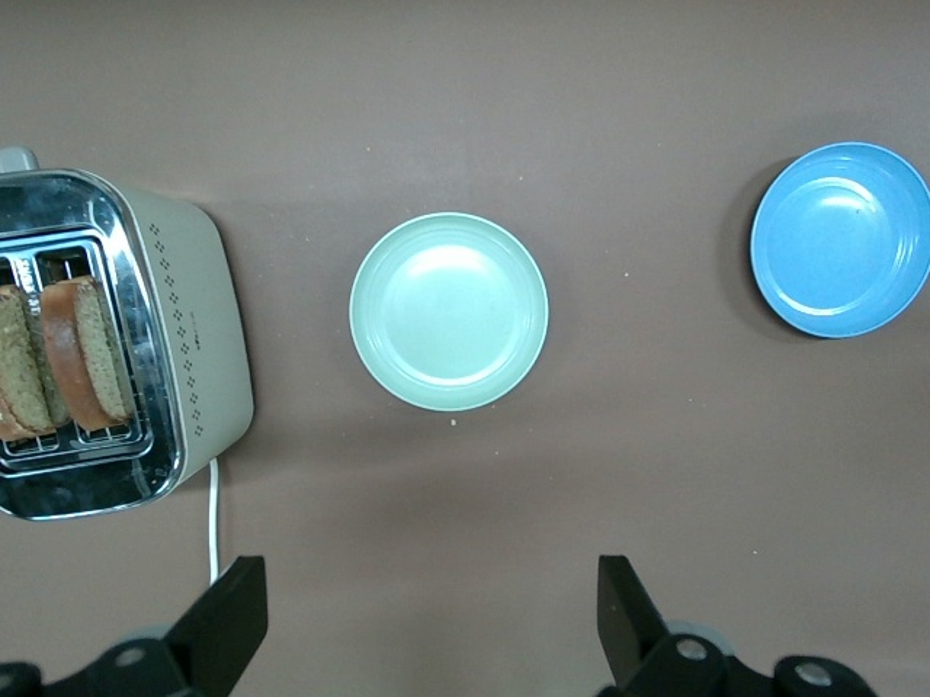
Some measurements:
**What is the depth gap between the gripper fingertips and the toaster located at column 195, row 334, along the approach direction only, in cm? Tell me briefly.**
29.8 centimetres forward.

**What is the depth gap between the gripper fingertips and the pale green plate located at column 448, row 311, along the approach direction only, in cm? Tell me briefly.**
42.4 centimetres forward.

**Need to know: does aligning with the toaster located at column 195, row 334 require a leftward move of the jaws? Return a boolean.**
True

**How much up or down, in end-effector terms, separates the jaws' aim from the toaster located at column 195, row 334, in cm? Tell me briefly.**
Approximately 5.3 centimetres up.

**What is the vertical displacement of the pale green plate located at column 448, row 311 from the gripper axis in the tool frame, in cm? Answer in a sentence.**
The pale green plate located at column 448, row 311 is 7.0 centimetres up.

